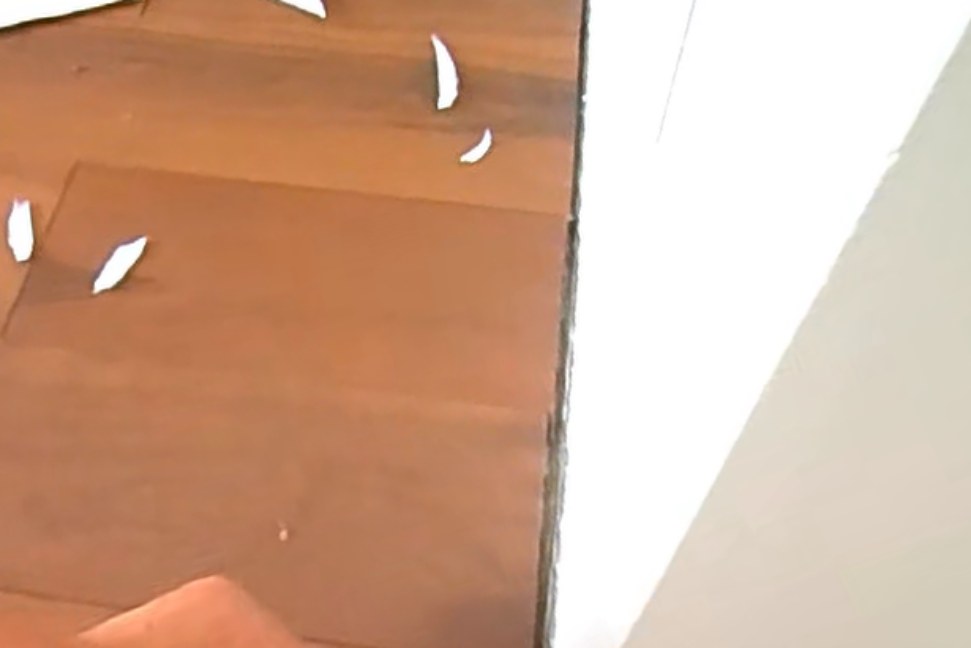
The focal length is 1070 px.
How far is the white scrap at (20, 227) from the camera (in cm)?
60.6
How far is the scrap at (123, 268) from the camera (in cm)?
59.4
